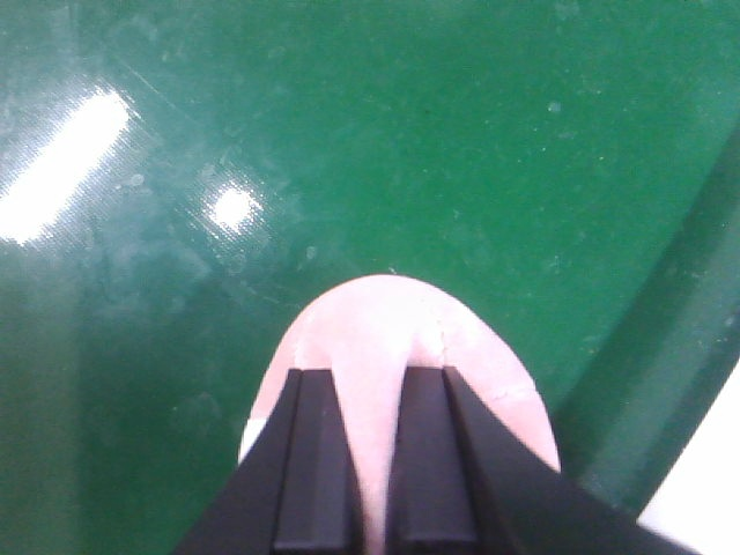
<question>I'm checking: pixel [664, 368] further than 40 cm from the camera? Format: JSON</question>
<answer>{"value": false}</answer>
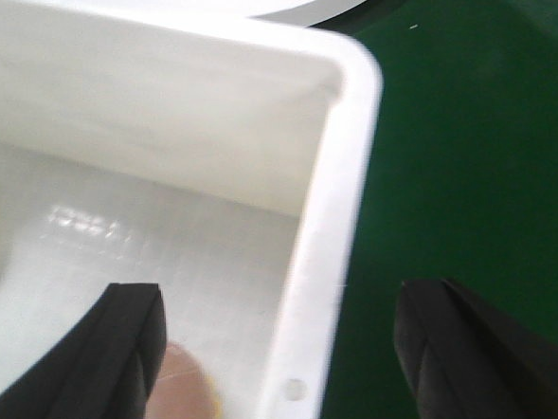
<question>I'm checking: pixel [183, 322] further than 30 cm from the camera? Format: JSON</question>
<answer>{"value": true}</answer>
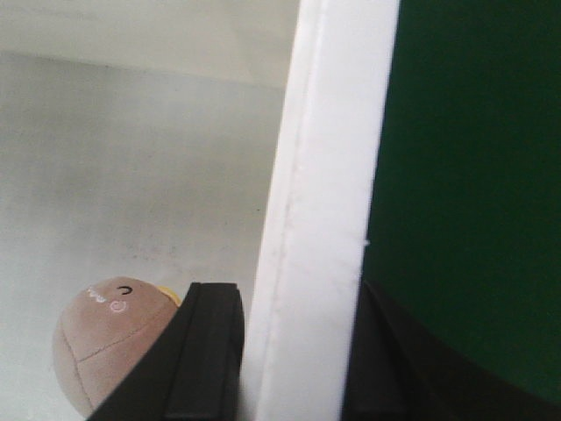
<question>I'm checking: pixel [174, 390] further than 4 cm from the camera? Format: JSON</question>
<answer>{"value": true}</answer>
